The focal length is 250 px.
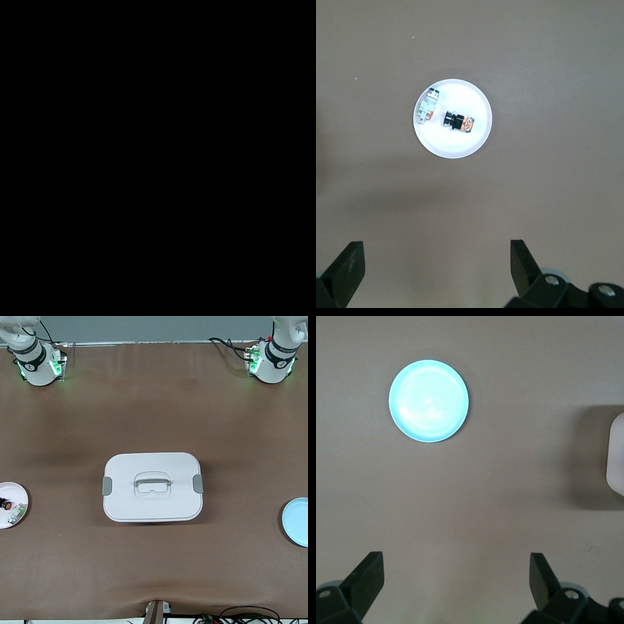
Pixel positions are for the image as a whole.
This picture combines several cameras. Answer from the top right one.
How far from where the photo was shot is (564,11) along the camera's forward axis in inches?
22.55

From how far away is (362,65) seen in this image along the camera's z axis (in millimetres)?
571

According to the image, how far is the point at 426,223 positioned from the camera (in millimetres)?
626

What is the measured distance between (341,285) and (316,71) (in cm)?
60.7

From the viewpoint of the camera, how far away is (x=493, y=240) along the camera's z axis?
638mm

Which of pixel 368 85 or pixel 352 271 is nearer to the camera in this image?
pixel 352 271

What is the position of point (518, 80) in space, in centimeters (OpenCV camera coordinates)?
(11.3, -17.2, 59.0)

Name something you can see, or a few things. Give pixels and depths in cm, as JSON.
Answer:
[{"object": "pink plate", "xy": [453, 145], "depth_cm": 60.3}, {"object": "orange switch", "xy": [458, 121], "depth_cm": 56.9}]

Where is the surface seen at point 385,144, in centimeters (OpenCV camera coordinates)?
(-20.7, -2.5, 59.7)

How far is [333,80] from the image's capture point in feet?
1.879

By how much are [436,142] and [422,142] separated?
34 mm

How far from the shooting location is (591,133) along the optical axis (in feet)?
2.005

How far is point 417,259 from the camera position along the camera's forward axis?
63.8 cm

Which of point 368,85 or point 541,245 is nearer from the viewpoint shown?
point 368,85

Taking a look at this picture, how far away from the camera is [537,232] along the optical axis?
639 millimetres

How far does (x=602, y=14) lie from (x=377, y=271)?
82.9 centimetres

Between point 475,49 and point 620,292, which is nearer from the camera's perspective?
point 620,292

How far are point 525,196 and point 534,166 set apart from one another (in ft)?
0.258
